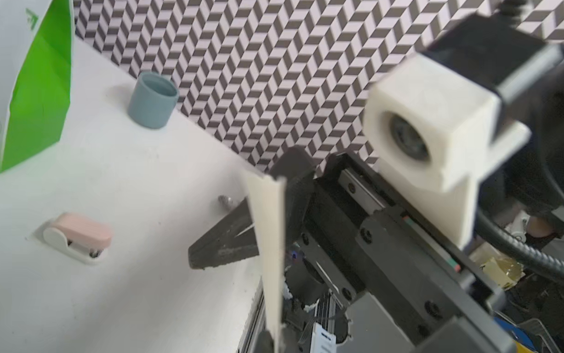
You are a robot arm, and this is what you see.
Estimate how far from the lens the spot at 245,124 is. I need it in centimeters. Digits only. 72.8
Estimate how far from the lens the spot at 39,219 is. I need it in centimeters. Digits only. 34.0
Estimate how far from the lens the spot at 258,299 is. I need it in centimeters. Digits only. 45.4
Estimate how far from the lens the spot at 10,309 is. I need it in centimeters. Digits only. 27.3
Estimate how far from the lens the spot at 303,169 is. I need it in centimeters. Digits only. 16.7
Estimate how far from the lens the spot at 321,104 is. I need it in centimeters. Digits only. 67.6
how far between the spot at 258,299 and the spot at 10,309
I need it in centimeters. Digits only. 28.8
Estimate the camera's range to the spot at 25,179. I need it in centimeters. Digits only. 36.0
